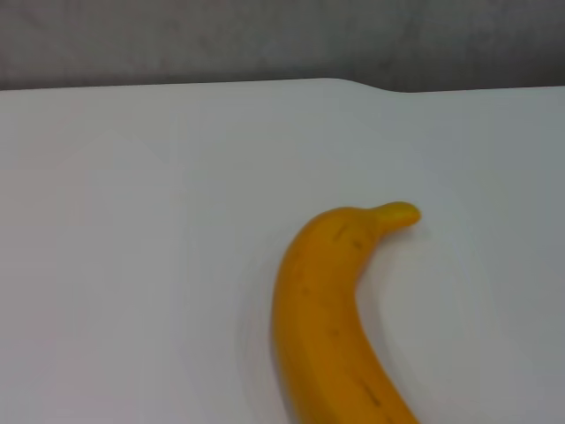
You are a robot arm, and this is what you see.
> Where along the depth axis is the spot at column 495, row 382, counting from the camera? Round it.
10 in
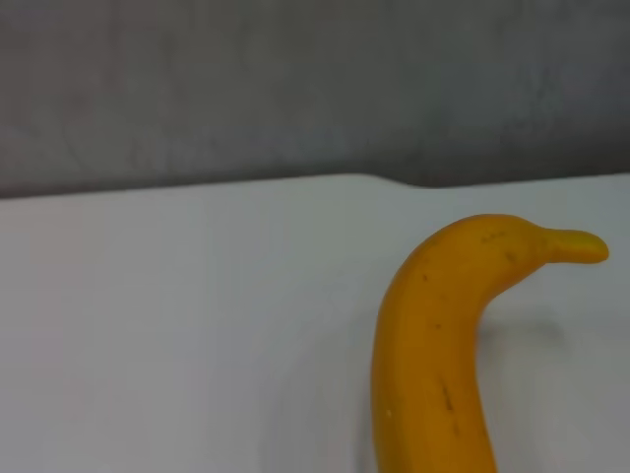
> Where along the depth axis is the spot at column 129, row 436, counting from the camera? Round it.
11 in
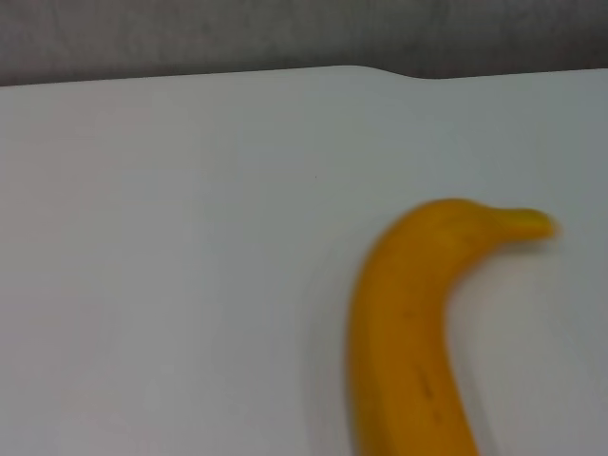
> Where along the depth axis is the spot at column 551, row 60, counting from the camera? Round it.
16 in
